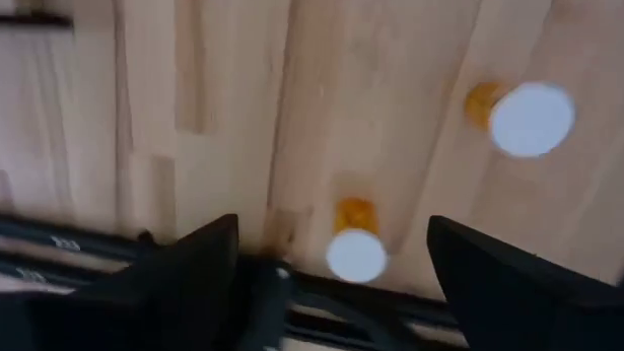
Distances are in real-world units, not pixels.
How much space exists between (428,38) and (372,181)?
0.13m

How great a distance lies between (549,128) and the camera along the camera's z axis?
8.10 inches

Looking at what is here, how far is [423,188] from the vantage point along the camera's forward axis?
301 millimetres

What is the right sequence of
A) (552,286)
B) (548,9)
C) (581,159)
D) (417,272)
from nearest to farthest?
(552,286), (548,9), (581,159), (417,272)

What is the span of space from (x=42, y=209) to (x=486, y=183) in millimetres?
459

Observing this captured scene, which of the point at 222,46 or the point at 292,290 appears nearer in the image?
the point at 222,46

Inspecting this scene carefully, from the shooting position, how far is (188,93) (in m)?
0.29

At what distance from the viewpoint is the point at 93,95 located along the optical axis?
0.30 metres

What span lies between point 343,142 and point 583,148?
0.20 meters

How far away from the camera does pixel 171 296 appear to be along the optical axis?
0.06 meters

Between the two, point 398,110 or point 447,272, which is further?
point 398,110

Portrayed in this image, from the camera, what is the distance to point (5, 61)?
0.30 m

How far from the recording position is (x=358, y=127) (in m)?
0.29

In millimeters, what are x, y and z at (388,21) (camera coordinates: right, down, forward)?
(59, -118, 253)

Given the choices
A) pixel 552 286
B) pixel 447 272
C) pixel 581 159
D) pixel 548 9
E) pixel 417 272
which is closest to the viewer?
pixel 552 286

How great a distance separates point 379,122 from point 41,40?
12.05 inches

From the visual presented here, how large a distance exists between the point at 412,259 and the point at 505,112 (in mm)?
177

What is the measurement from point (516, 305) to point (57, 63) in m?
0.38

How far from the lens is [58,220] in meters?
0.36

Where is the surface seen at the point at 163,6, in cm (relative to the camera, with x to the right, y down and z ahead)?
(-12.1, -13.8, 26.5)

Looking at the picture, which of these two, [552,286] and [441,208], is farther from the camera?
[441,208]

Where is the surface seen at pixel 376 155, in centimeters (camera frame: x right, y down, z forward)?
(5.8, -1.8, 29.4)

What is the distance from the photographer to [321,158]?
11.82 inches
